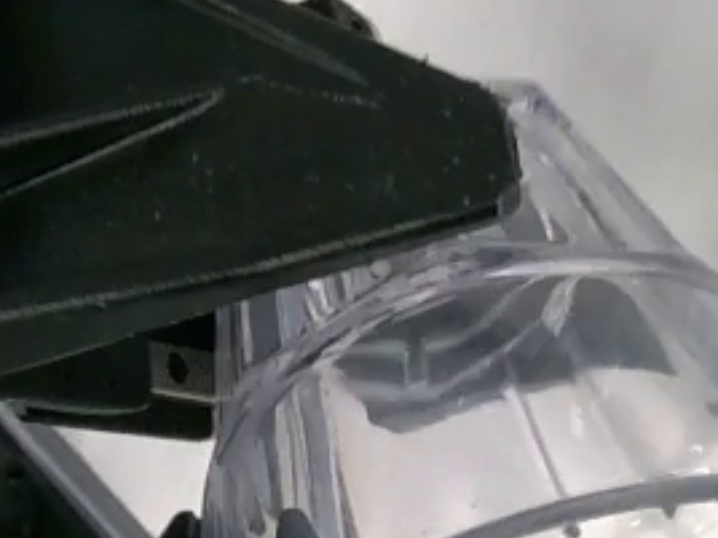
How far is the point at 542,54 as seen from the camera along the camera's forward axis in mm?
357

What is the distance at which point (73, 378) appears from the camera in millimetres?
162

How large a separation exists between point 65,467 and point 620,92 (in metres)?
0.368

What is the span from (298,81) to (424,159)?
0.056ft

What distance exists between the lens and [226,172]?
11.7 cm

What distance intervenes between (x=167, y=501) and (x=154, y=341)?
12.88 inches

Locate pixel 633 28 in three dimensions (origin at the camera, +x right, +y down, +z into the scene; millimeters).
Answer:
(81, -71, 334)

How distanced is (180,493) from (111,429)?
1.034 feet

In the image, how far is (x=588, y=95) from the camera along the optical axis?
0.344 metres

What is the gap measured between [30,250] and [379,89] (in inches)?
1.92

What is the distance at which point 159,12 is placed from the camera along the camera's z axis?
0.411 feet

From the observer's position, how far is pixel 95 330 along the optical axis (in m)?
0.123

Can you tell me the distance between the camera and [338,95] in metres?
0.113

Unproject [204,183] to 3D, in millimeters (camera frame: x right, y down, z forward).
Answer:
(-17, -9, 118)

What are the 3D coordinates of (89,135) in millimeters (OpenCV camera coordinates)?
(-32, -16, 123)

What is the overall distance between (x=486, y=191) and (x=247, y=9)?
0.114ft

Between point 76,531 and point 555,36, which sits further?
point 76,531

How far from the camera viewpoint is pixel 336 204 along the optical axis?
0.363 feet

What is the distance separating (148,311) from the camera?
119mm
